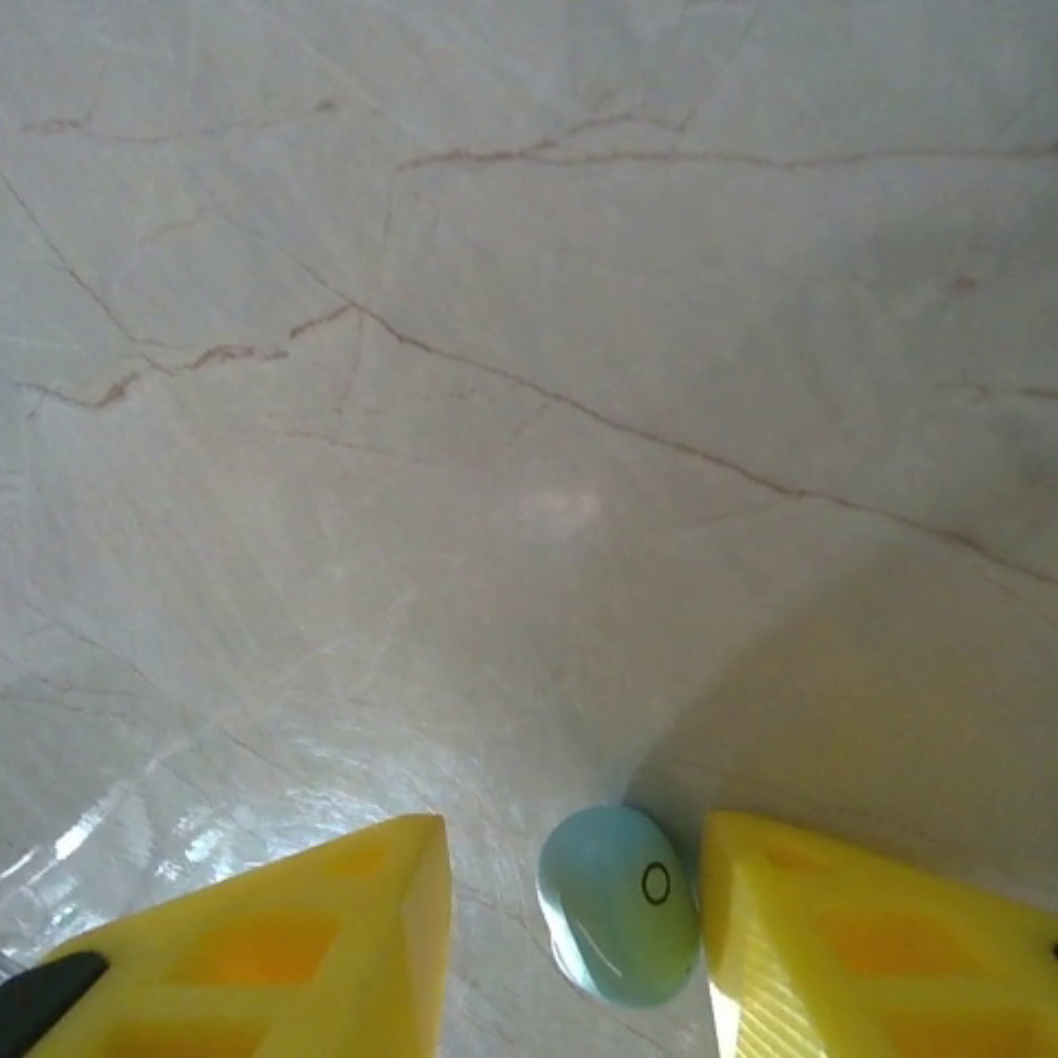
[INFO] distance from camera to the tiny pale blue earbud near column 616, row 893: 0.09m
